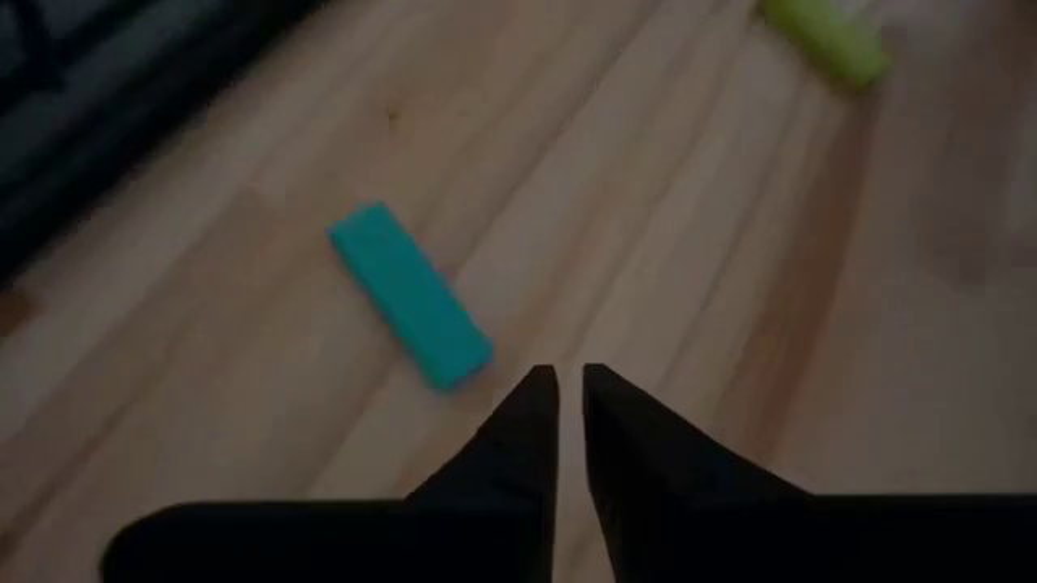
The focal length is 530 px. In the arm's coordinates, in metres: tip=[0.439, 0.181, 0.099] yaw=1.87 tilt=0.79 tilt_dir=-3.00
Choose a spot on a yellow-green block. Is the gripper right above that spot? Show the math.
Yellow-green block: pixel (840, 46)
Where the gripper would land: (513, 451)
Gap right in the picture ≈ 0.169 m
Gap up in the picture ≈ 0.204 m
Picture right, in the arm's axes = (cos(yaw), sin(yaw)) = (cos(1.87), sin(1.87)) = (-0.295, 0.956)
Picture up, in the arm's axes = (-sin(yaw), cos(yaw)) = (-0.956, -0.295)
Move = gap right × picture right + gap up × picture up = 0.169 × (-0.295, 0.956) + 0.204 × (-0.956, -0.295) = (-0.245, 0.101) m
Target = tip + move = (0.439, 0.181) + (-0.245, 0.101) = (0.194, 0.282) m
Length of the move = √((-0.245)² + 0.101²) = 0.265 m
Lined up (within 0.02 m)? 0.265 ≥ 0.02, so no
